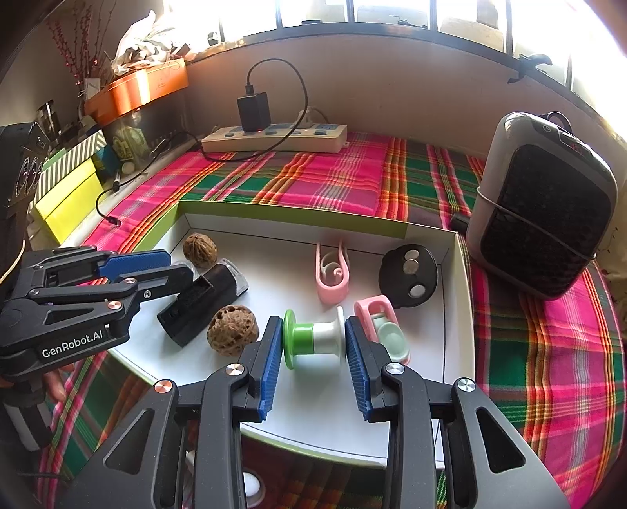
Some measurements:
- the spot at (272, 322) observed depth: 11.0 cm
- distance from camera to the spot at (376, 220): 16.1 cm
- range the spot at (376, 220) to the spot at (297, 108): 36.5 cm
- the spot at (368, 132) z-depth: 39.0 cm
